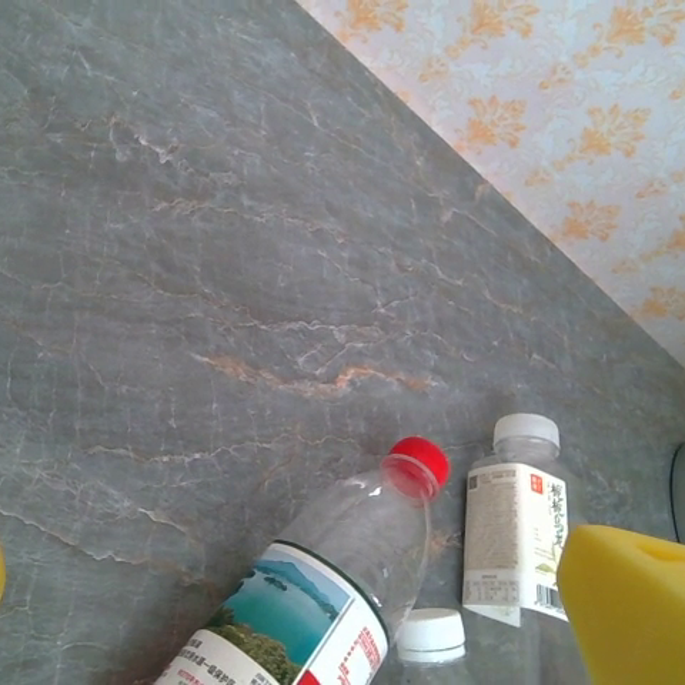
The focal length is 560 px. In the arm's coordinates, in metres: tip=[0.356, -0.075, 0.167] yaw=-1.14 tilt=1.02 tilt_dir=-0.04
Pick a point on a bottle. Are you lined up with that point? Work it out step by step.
Bottle: pixel (313, 617)
Where the gripper would land if lowered vertically: (37, 569)
Gap right in the picture ≈ 0.087 m
Gap up in the picture ≈ -0.016 m
Picture right, in the arm's axes = (cos(yaw), sin(yaw)) = (cos(-1.14), sin(-1.14)) = (0.418, -0.909)
Picture up, in the arm's axes = (-sin(yaw), cos(yaw)) = (0.909, 0.418)
Move = gap right × picture right + gap up × picture up = 0.087 × (0.418, -0.909) + (-0.016) × (0.909, 0.418) = (0.022, -0.086) m
Goal = tip + move = (0.356, -0.075) + (0.022, -0.086) = (0.378, -0.161) m
Length of the move = √(0.022² + (-0.086)²) = 0.089 m
Lined up (within 0.02 m)? 0.089 ≥ 0.02, so no
